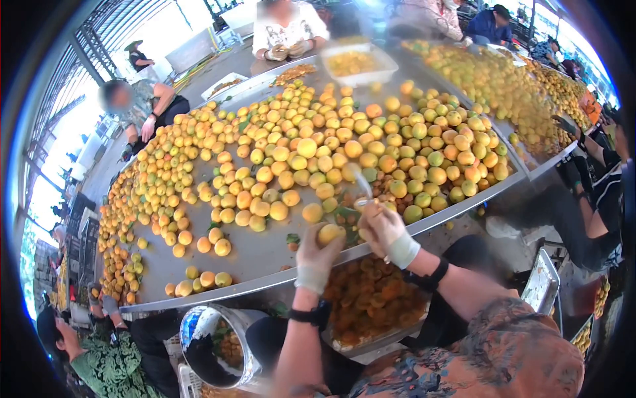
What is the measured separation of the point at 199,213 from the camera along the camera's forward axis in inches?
26.60

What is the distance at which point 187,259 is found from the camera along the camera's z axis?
1.855ft

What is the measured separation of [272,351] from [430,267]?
0.369m

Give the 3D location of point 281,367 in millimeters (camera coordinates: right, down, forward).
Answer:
(-84, 296, 299)

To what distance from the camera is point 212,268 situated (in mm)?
548

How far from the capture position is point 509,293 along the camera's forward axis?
0.759 ft

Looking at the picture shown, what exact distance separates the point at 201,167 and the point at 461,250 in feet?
3.164

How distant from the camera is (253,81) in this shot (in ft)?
3.080

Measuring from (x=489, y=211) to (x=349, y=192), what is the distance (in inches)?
27.83

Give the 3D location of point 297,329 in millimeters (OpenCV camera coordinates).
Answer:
(-51, 212, 324)

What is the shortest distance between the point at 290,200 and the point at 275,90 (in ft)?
2.221

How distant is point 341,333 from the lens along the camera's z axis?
1.912 feet

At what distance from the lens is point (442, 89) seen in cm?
63.8

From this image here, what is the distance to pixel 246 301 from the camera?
82.7 cm

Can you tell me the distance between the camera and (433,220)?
44.5cm

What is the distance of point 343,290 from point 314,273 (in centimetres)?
34.6

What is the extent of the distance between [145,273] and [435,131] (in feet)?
4.429

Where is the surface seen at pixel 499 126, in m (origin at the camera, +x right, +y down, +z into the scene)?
(0.693, -0.340, 0.535)
